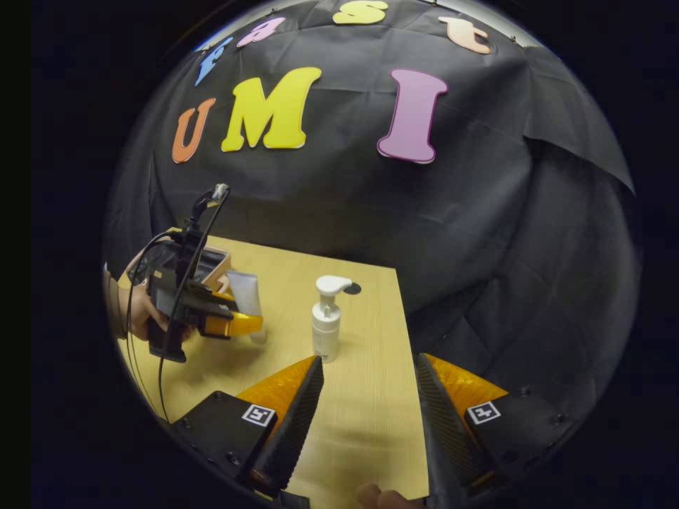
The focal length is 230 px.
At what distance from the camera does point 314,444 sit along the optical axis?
237 millimetres

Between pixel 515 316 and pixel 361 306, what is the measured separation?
574 mm

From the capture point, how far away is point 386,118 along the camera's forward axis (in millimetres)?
548

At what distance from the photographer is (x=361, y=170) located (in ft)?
2.11

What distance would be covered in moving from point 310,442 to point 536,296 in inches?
31.05

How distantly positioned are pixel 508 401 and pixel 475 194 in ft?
2.46

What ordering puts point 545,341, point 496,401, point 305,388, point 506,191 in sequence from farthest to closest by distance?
point 506,191
point 545,341
point 305,388
point 496,401

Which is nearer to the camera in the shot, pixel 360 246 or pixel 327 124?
pixel 327 124

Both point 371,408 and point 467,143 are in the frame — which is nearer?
point 371,408

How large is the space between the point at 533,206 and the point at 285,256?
2.933 feet

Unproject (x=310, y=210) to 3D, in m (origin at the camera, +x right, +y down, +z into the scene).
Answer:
(-0.095, -0.163, 0.733)

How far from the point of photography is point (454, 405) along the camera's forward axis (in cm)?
7.0

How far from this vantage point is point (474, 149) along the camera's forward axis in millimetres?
572

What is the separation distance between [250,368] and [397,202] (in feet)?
2.07

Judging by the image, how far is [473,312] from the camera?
837 mm

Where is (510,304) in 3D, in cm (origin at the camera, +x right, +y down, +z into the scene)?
(61.6, 19.1, 65.8)

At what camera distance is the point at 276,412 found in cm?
7.1

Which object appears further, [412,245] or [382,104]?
[412,245]

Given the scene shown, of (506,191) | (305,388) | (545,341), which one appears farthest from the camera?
(506,191)

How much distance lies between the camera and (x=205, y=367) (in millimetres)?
348

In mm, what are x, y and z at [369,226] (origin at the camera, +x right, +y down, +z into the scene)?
(95, -104, 734)

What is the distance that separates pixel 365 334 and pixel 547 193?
2.549 feet

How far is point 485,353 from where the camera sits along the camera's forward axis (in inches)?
27.78
